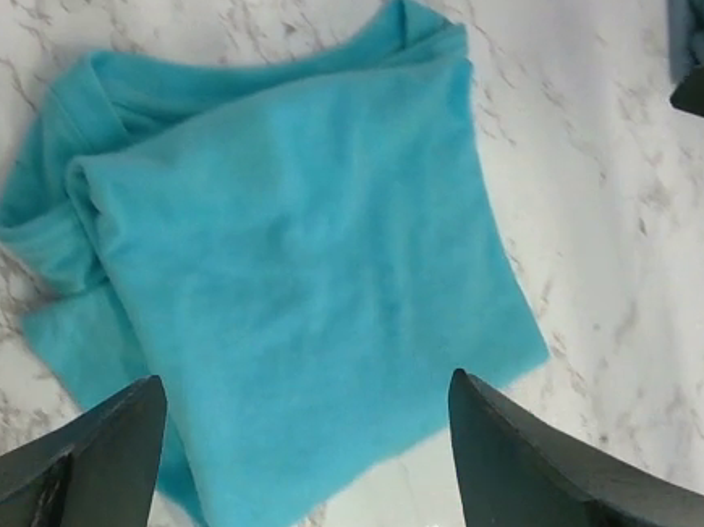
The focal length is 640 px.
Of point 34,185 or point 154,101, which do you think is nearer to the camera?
point 34,185

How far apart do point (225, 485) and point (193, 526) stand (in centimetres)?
4.4

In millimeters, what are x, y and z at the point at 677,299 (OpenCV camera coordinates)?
(241, 28, 484)

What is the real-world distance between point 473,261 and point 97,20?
195 millimetres

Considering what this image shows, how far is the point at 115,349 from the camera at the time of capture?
0.784 feet

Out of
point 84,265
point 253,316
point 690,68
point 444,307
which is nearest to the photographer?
point 84,265

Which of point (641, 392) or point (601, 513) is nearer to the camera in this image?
point (601, 513)

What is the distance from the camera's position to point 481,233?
317 millimetres

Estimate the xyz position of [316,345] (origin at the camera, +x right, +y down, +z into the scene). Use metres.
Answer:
(-0.015, 0.034, 0.264)

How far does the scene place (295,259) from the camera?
267mm

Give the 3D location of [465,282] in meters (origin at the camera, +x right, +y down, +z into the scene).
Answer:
(0.054, 0.009, 0.308)

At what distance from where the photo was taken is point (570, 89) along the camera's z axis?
1.329 feet

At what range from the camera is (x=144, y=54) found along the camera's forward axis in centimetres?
25.8

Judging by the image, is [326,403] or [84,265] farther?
[326,403]

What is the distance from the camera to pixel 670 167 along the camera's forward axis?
0.47 m

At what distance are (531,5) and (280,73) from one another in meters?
0.18

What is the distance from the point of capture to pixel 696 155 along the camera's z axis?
488mm

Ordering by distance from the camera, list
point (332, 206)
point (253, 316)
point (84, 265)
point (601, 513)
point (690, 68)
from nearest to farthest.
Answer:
point (601, 513) < point (84, 265) < point (253, 316) < point (332, 206) < point (690, 68)

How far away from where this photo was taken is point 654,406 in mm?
475

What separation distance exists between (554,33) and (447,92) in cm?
13.6

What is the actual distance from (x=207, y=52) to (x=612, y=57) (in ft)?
0.91

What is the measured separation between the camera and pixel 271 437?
250 mm

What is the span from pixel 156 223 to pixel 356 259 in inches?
3.58
